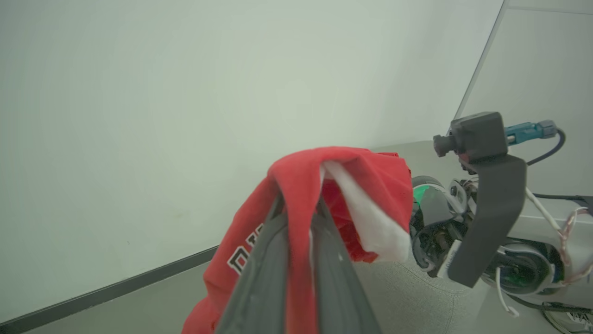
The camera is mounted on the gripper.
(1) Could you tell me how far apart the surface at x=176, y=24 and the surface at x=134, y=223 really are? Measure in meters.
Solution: 0.443
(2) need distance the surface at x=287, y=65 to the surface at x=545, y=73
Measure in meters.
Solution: 1.314
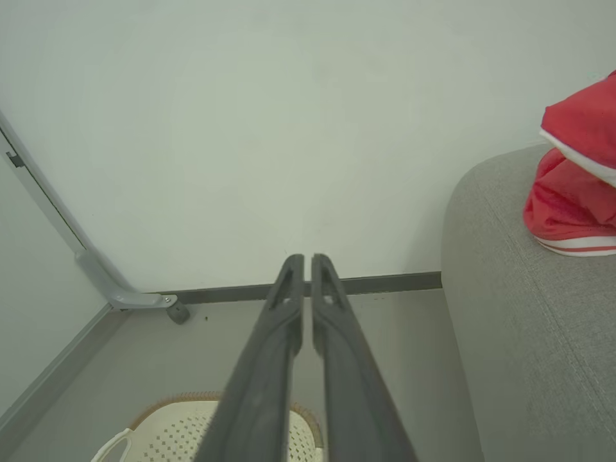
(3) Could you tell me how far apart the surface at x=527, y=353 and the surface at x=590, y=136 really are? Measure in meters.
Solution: 0.166
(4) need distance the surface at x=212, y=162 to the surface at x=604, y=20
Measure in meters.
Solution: 0.654
